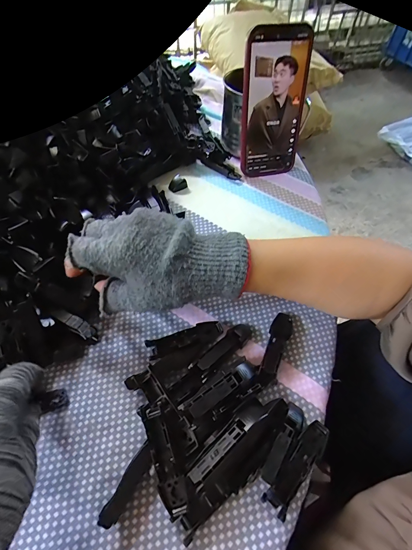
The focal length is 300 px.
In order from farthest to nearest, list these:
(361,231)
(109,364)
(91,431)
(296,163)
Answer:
(361,231) → (296,163) → (109,364) → (91,431)

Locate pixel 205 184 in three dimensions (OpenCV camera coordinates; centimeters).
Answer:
(-0.1, -12.3, 40.5)

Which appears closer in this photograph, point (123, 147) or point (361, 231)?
point (123, 147)

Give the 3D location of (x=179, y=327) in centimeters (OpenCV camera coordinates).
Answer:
(-2.5, 5.0, 28.4)

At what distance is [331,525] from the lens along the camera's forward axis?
0.805 feet

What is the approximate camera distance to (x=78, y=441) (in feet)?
0.750

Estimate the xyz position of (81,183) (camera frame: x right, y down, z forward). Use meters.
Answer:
(-0.133, -0.098, 0.318)

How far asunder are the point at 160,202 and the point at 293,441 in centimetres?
28.0

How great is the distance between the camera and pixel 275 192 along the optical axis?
1.303 feet

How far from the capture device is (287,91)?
1.173 ft

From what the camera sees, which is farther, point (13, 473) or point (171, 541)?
point (171, 541)

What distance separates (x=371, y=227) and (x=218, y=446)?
5.117 ft

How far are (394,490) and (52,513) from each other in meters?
0.247

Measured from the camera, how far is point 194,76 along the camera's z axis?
0.581 m

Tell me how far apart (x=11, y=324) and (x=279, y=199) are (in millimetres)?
323

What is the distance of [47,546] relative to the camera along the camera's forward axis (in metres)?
0.193

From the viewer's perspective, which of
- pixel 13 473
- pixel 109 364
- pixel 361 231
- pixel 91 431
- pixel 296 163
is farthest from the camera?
pixel 361 231

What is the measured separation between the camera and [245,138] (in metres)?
0.386

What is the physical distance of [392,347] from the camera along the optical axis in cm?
26.4

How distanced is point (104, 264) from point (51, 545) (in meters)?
0.188

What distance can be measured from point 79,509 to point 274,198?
1.196 feet

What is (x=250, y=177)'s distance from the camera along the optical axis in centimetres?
41.4
